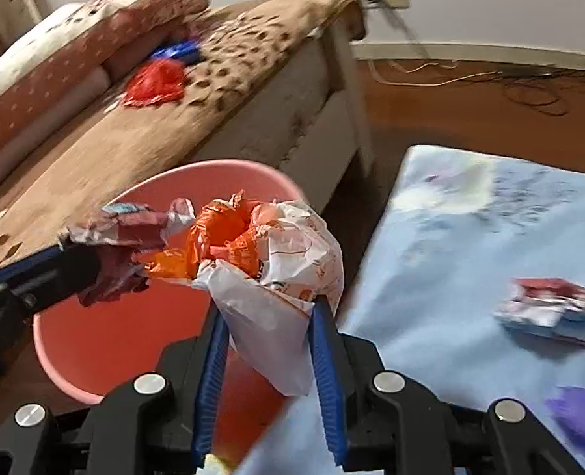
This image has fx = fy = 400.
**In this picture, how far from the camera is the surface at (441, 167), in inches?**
11.6 in.

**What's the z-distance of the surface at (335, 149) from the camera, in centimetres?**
89.6 cm.

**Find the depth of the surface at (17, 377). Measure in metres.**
0.315 m.

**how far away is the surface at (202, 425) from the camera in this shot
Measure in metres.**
0.075 m.

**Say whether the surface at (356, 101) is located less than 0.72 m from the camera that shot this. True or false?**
False.

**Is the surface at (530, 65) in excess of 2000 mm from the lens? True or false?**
False.

